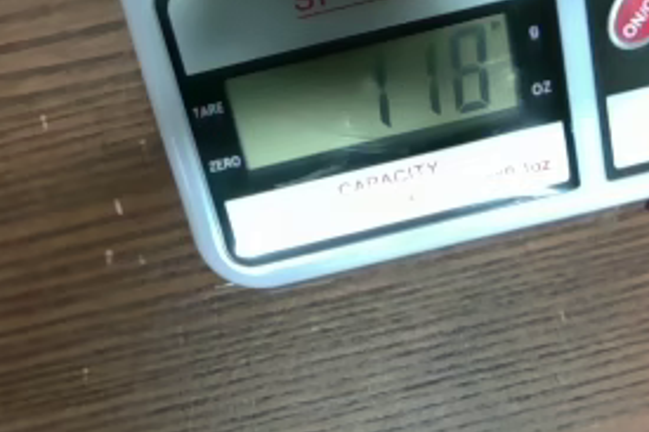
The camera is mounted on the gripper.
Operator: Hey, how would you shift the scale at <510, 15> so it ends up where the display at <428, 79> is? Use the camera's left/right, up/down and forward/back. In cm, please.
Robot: left by 1.4 cm, down by 1.1 cm, forward by 0.3 cm
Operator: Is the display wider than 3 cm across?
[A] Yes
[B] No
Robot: B
